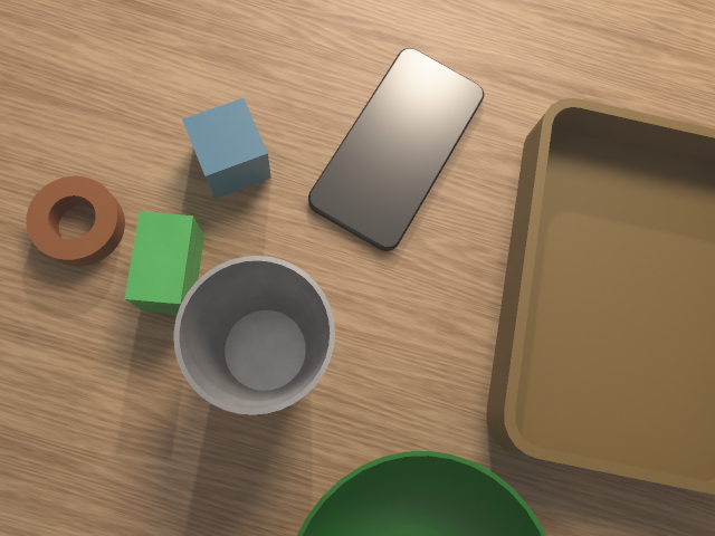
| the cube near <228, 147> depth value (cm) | 42.0 |
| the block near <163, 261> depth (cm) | 39.7 |
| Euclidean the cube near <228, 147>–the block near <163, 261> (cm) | 9.0 |
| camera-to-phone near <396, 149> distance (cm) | 47.1 |
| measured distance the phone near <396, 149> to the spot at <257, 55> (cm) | 13.6 |
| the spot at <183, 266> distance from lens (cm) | 39.7 |
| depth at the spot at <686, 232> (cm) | 48.1 |
